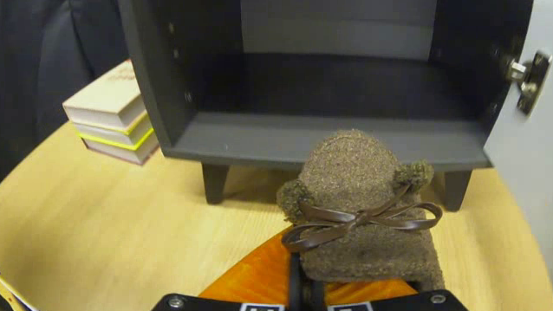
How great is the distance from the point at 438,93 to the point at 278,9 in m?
0.28

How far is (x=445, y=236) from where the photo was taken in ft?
0.91

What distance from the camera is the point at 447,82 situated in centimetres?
33.0

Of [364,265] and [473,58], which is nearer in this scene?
[364,265]

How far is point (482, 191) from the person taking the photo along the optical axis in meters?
0.32

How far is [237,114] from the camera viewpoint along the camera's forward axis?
0.30 metres

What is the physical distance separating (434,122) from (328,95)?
12.8cm

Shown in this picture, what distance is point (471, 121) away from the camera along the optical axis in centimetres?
26.0

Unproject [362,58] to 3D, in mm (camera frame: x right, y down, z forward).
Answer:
(136, -174, 409)

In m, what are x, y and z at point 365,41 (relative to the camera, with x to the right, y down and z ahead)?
(0.142, -0.208, 0.404)

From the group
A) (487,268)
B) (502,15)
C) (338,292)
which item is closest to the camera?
(338,292)

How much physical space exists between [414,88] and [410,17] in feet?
0.52

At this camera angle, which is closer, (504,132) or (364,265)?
(364,265)

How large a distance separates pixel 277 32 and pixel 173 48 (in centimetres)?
23.5

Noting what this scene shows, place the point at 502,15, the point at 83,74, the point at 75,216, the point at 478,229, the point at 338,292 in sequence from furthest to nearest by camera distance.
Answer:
1. the point at 83,74
2. the point at 75,216
3. the point at 478,229
4. the point at 502,15
5. the point at 338,292

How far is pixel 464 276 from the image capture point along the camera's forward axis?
0.23 m

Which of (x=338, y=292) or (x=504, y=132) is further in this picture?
(x=504, y=132)

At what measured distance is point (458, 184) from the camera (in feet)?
0.91

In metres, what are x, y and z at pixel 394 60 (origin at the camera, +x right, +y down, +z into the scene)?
(0.188, -0.170, 0.399)

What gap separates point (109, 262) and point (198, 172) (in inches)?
7.68

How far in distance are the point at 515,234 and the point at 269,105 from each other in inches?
14.47

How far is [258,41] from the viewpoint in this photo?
0.43m

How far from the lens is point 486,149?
0.22m
